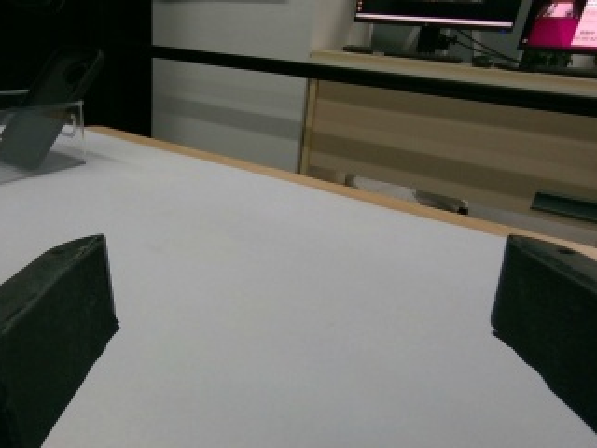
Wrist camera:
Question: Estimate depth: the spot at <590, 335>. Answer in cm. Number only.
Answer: 7.4

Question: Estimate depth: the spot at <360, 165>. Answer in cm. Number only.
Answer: 153.2

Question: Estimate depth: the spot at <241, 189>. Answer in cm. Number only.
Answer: 44.8

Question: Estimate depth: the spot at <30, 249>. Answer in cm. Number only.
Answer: 28.8

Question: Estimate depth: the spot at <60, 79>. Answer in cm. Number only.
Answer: 46.0

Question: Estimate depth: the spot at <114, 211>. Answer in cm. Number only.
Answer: 36.4

